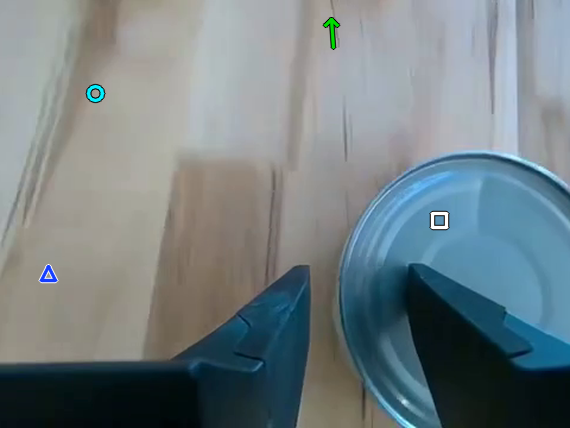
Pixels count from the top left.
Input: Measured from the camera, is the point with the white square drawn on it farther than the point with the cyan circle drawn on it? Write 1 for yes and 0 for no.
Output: 0
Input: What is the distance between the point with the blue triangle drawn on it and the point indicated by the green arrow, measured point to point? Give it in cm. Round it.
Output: approx 13 cm
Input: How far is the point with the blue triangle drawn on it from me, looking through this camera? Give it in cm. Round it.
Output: It's 12 cm away.
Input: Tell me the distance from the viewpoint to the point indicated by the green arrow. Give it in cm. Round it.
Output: Estimated at 14 cm.
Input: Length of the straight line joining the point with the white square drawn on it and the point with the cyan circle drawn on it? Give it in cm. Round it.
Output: ~12 cm
